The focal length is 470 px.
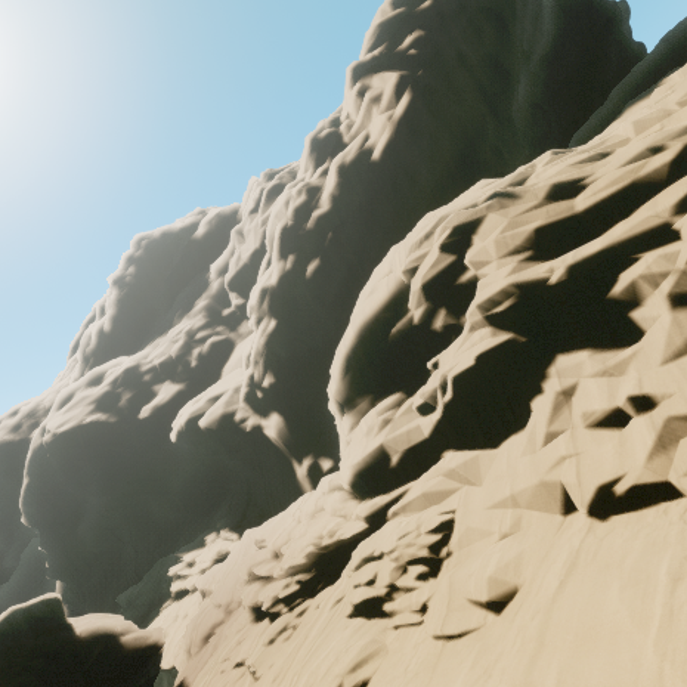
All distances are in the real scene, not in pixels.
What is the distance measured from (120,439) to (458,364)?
53.7 metres

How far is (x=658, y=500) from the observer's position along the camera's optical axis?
991cm

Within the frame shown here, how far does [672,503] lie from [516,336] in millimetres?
6653

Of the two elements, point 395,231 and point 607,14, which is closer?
point 395,231

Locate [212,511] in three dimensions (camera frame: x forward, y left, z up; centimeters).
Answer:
(4848, 1361, -1755)

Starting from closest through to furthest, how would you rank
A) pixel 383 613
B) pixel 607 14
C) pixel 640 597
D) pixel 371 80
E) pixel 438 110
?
pixel 640 597 < pixel 383 613 < pixel 438 110 < pixel 371 80 < pixel 607 14

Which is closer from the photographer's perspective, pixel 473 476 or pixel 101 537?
pixel 473 476

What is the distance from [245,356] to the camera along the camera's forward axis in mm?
47098

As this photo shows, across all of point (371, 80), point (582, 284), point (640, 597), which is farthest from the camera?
point (371, 80)

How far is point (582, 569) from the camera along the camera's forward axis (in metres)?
9.60

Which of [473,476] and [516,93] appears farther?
[516,93]

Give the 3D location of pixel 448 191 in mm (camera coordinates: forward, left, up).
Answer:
(36556, -8012, 11460)

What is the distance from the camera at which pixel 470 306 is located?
16163mm

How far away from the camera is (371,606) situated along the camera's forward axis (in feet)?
50.0

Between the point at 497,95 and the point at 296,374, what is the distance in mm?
28956

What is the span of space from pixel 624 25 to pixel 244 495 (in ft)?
196

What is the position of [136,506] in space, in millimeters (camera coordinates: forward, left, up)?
(56619, 24806, -19647)

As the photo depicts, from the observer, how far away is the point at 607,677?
264 inches

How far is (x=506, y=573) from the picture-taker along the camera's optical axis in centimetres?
1135

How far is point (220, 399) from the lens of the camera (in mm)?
47714

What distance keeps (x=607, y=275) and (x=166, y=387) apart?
56.8 m

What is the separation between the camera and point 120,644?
2040cm

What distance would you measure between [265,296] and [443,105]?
21382 millimetres
